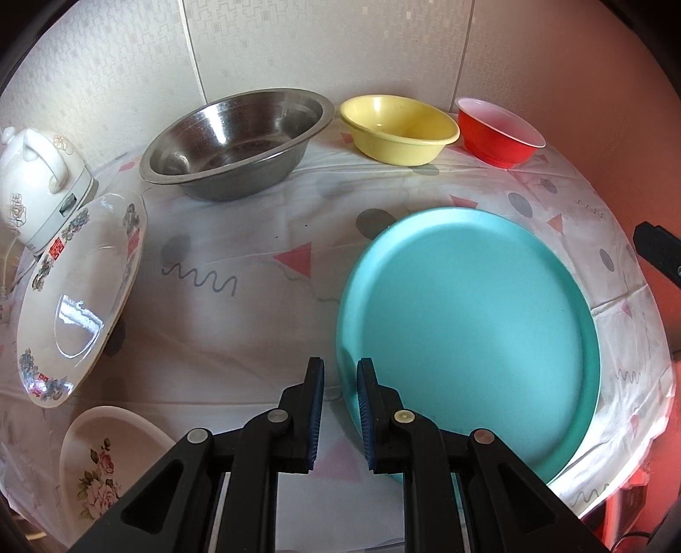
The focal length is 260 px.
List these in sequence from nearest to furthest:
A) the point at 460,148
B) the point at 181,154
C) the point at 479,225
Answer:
the point at 479,225, the point at 181,154, the point at 460,148

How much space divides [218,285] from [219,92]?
0.302m

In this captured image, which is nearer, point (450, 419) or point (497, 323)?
point (450, 419)

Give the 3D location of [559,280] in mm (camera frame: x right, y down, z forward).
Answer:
(183, -14, 159)

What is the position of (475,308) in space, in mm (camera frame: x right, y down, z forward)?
(87, 7, 151)

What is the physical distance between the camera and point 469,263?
0.543 feet

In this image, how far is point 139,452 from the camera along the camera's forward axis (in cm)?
10.4

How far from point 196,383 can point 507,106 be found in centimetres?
61.3

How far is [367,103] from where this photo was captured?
221 millimetres

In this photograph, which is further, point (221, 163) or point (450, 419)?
point (221, 163)

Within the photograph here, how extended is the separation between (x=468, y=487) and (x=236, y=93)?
1.418 feet

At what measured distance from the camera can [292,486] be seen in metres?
0.106

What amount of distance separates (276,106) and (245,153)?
6.2 centimetres

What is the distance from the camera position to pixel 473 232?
177mm

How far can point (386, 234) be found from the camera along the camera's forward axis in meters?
0.165

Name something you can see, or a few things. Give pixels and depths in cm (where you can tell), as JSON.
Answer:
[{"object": "red bowl", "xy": [500, 132], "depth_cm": 18.0}, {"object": "large teal plate", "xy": [472, 336], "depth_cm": 14.3}, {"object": "steel bowl", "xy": [234, 140], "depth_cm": 23.2}, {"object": "white ceramic kettle", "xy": [38, 182]}, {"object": "floral white plate", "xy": [81, 297]}, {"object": "rose-patterned dish", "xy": [106, 463]}]

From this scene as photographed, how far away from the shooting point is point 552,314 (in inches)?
5.85

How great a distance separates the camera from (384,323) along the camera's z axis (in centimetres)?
14.5
